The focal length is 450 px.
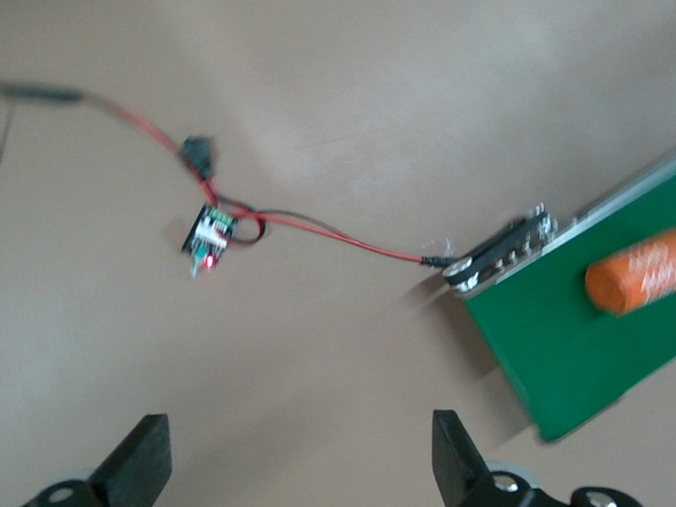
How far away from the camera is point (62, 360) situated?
1.326 ft

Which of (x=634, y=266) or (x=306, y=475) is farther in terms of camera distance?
(x=306, y=475)

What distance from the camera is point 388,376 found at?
442 mm

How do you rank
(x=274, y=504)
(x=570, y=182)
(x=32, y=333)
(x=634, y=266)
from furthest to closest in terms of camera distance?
(x=570, y=182) → (x=274, y=504) → (x=32, y=333) → (x=634, y=266)

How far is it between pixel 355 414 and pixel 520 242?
227 millimetres

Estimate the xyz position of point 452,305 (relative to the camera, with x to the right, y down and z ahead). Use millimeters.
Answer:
(115, 52, 448)

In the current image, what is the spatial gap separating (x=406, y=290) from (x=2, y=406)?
38.9cm

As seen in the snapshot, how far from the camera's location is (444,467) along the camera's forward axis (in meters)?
0.134

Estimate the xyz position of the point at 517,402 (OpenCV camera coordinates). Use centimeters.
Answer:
(18.5, 15.4, 45.9)

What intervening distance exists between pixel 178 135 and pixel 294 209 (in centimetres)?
12.8

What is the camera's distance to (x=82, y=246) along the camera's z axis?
404 millimetres

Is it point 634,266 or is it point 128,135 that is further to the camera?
point 128,135

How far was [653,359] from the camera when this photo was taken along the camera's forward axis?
398mm

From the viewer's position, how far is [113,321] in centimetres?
40.9

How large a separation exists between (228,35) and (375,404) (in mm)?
383

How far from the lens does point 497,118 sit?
45.0 centimetres

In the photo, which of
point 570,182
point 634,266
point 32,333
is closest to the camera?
point 634,266

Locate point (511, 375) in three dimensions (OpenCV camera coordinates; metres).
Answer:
(0.150, 0.106, 0.386)

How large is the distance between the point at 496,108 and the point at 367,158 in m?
0.142

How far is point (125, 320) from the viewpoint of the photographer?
16.16 inches

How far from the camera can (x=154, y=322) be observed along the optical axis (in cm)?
41.4

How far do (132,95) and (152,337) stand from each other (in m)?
0.225

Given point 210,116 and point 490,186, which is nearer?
point 210,116
